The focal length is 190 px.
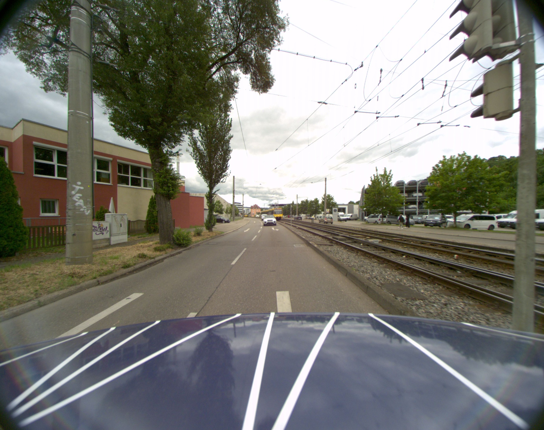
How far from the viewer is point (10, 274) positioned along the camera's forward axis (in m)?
4.68

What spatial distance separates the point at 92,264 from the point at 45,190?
10.6 m

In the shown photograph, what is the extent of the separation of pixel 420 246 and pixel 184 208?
20.1 meters

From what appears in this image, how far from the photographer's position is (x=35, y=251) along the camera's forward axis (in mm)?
7492

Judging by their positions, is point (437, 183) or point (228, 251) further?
point (437, 183)

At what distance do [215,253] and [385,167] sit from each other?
111 feet

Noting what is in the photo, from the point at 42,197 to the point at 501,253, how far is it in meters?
23.7

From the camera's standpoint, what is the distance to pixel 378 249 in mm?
8830

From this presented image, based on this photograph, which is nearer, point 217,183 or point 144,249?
point 144,249

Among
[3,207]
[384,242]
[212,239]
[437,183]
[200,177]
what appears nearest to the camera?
[3,207]

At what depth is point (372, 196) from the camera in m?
32.4

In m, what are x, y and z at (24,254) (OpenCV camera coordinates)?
(-9.13, 1.37, 7.02)

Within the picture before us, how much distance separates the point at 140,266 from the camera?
253 inches

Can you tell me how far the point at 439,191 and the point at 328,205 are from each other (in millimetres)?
34281

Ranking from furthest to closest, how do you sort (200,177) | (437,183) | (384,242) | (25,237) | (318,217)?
1. (318,217)
2. (437,183)
3. (200,177)
4. (384,242)
5. (25,237)

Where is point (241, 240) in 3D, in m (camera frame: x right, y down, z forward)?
(-2.26, 1.63, 13.43)

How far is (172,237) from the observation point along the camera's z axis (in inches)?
355

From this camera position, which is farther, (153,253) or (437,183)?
(437,183)

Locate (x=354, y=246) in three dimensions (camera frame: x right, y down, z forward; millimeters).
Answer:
(4440, 1578, 10389)

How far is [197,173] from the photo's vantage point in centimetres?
1530

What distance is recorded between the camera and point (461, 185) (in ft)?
69.3

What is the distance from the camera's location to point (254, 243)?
1151 centimetres

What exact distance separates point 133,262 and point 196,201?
19.2m
